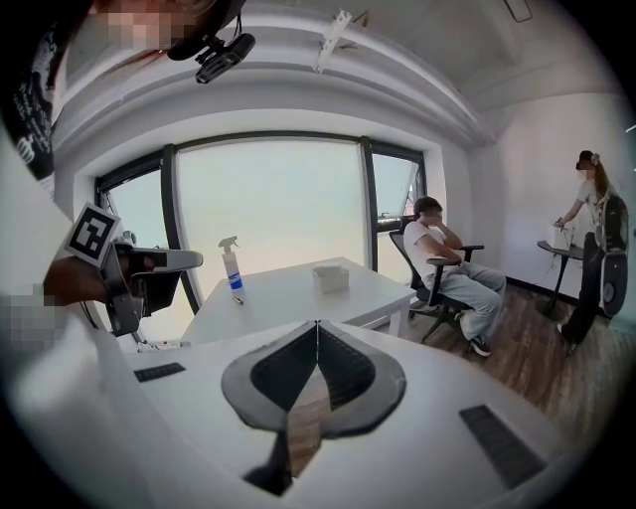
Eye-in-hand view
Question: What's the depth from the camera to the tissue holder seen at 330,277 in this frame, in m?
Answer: Around 0.549 meters

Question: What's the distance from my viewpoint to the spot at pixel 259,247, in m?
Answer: Around 1.159 meters

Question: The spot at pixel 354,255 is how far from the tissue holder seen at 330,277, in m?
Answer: Around 0.947 meters

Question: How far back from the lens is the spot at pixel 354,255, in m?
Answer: Around 1.445 meters

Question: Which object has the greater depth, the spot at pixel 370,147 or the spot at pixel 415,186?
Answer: The spot at pixel 415,186

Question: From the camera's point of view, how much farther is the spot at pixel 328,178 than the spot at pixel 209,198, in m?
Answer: Around 0.264 meters

